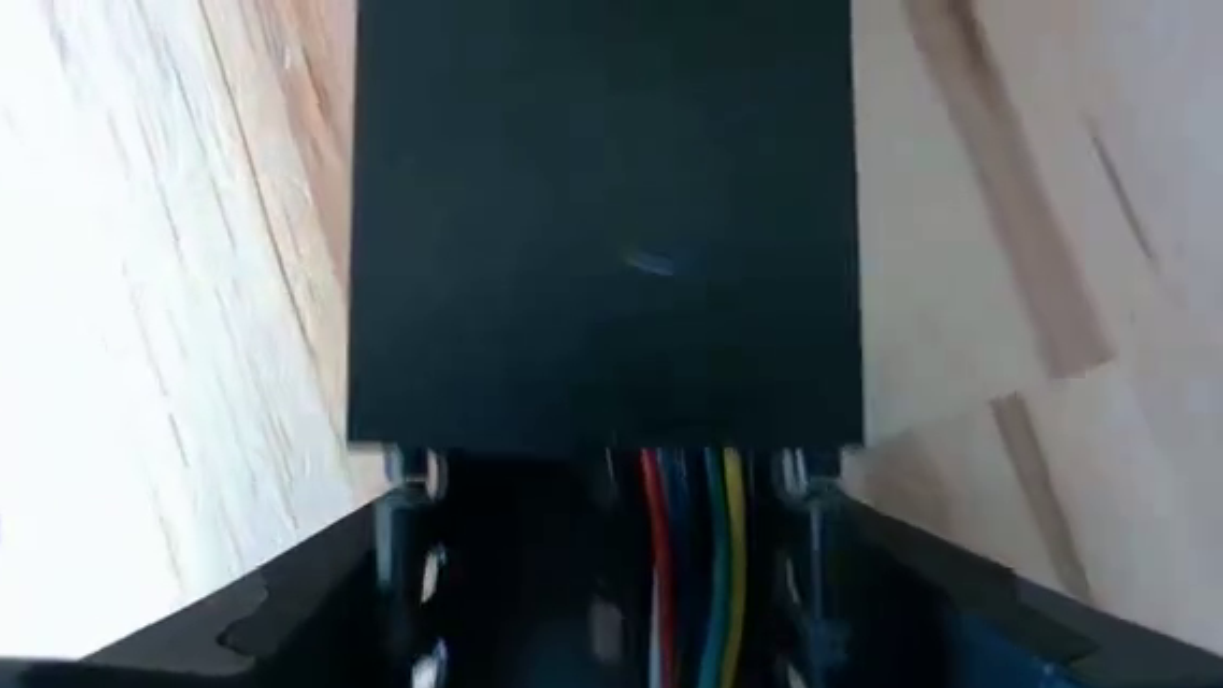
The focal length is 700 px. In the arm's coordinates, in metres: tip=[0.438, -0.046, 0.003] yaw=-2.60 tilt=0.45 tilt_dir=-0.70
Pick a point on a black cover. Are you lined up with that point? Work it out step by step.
Black cover: at (609, 280)
Where the gripper would land: (606, 510)
Error right in the image ≈ 0.003 m
Error up in the image ≈ 0.027 m
Image right, in the arm's axes = (cos(yaw), sin(yaw)) = (cos(-2.60), sin(-2.60)) = (-0.857, -0.516)
Image up, in the arm's axes = (-sin(yaw), cos(yaw)) = (0.516, -0.857)
Move = error right * image right + error up * image up = 0.003 * (-0.857, -0.516) + 0.027 * (0.516, -0.857) = (0.011, -0.025) m
New position = tip + move = (0.438, -0.046) + (0.011, -0.025) = (0.449, -0.071) m
Length of the move = sqrt(0.011^2 + (-0.025)^2) = 0.027 m
Lined up (within 0.02 m)? 0.027 >= 0.02, so no
